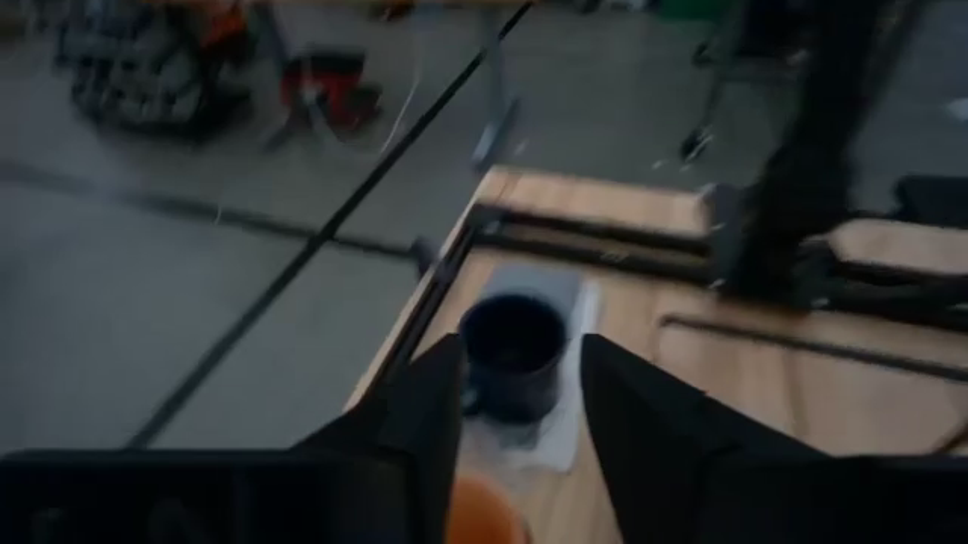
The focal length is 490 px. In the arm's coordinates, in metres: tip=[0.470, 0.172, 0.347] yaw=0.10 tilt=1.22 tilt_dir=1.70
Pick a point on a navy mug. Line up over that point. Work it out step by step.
Navy mug: at (515, 355)
Going straight down, the gripper lands: below the image
Error right in the image ~ -0.008 m
Error up in the image ~ 0.263 m
Image right, in the arm's axes = (cos(yaw), sin(yaw)) = (cos(0.10), sin(0.10)) = (0.995, 0.100)
Image up, in the arm's axes = (-sin(yaw), cos(yaw)) = (-0.100, 0.995)
Move = error right * image right + error up * image up = -0.008 * (0.995, 0.100) + 0.263 * (-0.100, 0.995) = (-0.034, 0.261) m
Goal = tip + move = (0.470, 0.172) + (-0.034, 0.261) = (0.436, 0.433) m
Distance to move = sqrt((-0.034)**2 + 0.261**2) = 0.263 m
Lined up already (within 0.02 m)? 0.263 >= 0.02, so no
